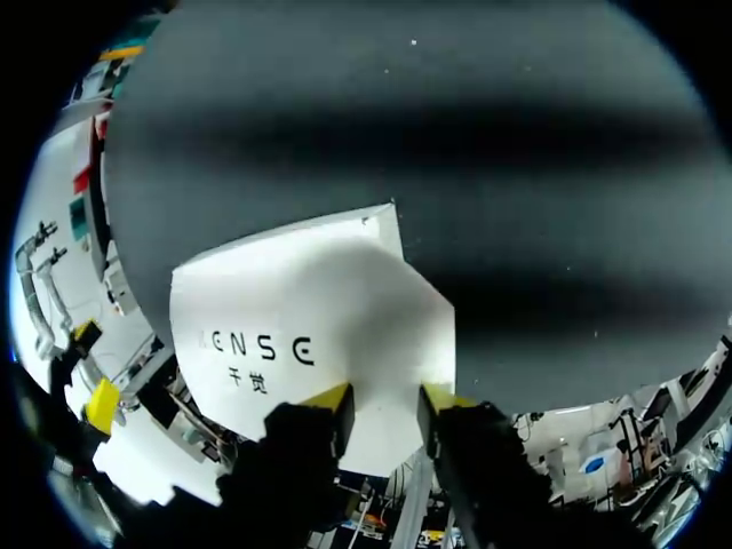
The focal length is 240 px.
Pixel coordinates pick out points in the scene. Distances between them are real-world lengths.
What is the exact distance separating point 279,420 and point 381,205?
0.115m

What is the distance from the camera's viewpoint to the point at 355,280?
4.43 inches

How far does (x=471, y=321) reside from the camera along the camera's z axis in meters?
0.146

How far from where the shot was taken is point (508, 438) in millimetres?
66

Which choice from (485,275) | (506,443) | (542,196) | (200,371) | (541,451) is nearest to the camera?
(506,443)

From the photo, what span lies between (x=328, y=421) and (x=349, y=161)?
0.127 metres

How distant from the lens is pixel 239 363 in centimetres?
15.0

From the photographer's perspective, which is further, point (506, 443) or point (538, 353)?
point (538, 353)

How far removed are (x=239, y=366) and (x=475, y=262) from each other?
6.96 inches

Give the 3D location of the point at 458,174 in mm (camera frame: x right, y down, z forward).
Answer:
(38, -61, 107)

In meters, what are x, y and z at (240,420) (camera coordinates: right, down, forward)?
(-0.133, 0.119, 0.172)

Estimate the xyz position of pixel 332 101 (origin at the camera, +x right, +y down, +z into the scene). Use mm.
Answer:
(-29, -109, 101)

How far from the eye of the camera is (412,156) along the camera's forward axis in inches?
4.28

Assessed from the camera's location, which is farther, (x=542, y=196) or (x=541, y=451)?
(x=541, y=451)

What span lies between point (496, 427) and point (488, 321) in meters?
0.081

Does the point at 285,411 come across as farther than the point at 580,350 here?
No

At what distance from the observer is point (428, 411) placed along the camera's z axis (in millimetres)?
95

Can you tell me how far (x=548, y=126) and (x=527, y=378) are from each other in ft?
0.571

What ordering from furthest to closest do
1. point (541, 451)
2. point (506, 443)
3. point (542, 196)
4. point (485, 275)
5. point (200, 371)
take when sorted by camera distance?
point (541, 451) → point (200, 371) → point (485, 275) → point (542, 196) → point (506, 443)

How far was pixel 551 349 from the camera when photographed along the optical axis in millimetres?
138

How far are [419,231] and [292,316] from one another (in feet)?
0.275

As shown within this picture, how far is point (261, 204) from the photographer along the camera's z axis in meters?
0.146

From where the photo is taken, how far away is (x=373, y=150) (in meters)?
0.112
